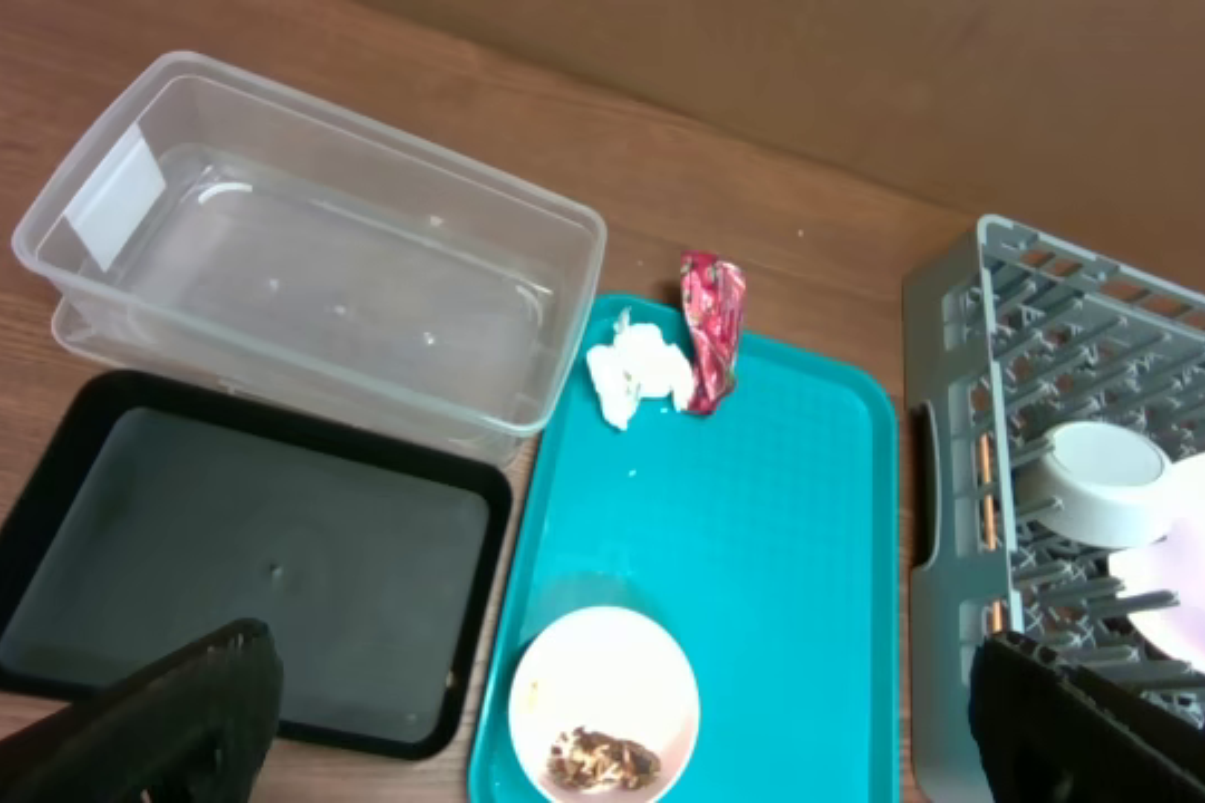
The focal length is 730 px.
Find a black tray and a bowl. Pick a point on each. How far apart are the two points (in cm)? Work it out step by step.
Black tray: pixel (217, 509), depth ≈ 46.0 cm
Bowl: pixel (605, 681), depth ≈ 48.0 cm
Difference across the image ≈ 27.3 cm
Depth difference = 48.0 − 46.0 = 2.0 cm
Distance = √(difference across the image² + depth difference²) = √(27.3² + 2.0²) = 27.4 cm
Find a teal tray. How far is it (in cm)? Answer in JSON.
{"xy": [712, 520], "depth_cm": 56.5}
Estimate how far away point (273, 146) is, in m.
0.523
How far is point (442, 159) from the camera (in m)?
0.502
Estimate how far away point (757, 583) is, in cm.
55.8
